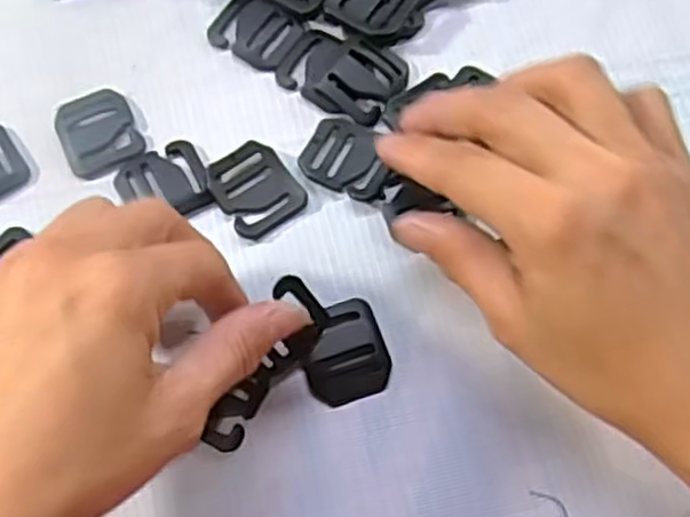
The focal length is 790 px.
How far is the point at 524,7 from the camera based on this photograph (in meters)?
0.352

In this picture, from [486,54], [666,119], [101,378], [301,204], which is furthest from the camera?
[486,54]

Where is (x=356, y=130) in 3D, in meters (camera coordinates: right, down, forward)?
(0.004, -0.050, 0.320)

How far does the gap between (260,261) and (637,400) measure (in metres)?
0.141

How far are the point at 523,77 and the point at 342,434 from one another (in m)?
0.134

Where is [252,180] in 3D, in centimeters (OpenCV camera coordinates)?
(-3.7, -3.0, 31.0)

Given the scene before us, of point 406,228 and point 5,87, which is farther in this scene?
point 5,87

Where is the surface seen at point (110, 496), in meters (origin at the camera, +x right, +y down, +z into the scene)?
(-0.064, 0.065, 0.204)

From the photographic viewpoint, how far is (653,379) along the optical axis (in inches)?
9.02

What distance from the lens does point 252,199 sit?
0.308 m

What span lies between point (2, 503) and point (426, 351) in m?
0.158

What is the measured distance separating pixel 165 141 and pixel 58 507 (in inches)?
6.67

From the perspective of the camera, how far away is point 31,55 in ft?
1.101

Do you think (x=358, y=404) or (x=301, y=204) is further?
(x=301, y=204)

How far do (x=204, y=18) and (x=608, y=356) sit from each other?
0.717 feet

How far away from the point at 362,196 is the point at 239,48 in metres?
0.084

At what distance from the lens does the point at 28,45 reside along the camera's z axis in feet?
1.108

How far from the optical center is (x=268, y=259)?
30.1cm

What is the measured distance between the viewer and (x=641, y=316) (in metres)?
0.225

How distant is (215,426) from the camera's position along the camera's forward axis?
10.83 inches

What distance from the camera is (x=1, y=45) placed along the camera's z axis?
33.8cm

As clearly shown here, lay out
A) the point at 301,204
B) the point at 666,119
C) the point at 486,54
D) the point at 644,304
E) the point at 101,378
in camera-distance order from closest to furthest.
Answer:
the point at 101,378, the point at 644,304, the point at 666,119, the point at 301,204, the point at 486,54
